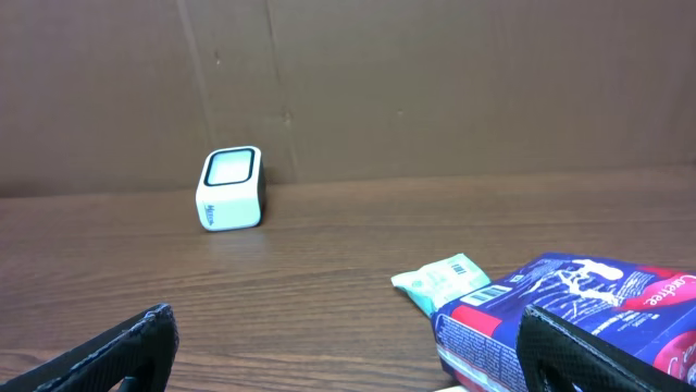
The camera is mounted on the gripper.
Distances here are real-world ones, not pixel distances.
A straight line from the point at 597,95 to the point at 89,284 would be 776 millimeters long.
Seen from the camera, the point at 597,95 lies at a depth of 552 millimeters.
The estimated depth of the point at 284,341 from the camera is 329 millimeters.
From where the picture was taken, the point at 519,260 is about 401 millimeters away.
The straight-line distance between the point at 519,260 and the point at 297,249 is 269 millimeters.
Comparing the point at 475,103 with the point at 89,284, the object at greater depth is the point at 475,103.
The depth of the point at 297,249 is 465 millimeters.
Straight-line distance, the point at 27,148 to the point at 284,341: 732 millimeters.
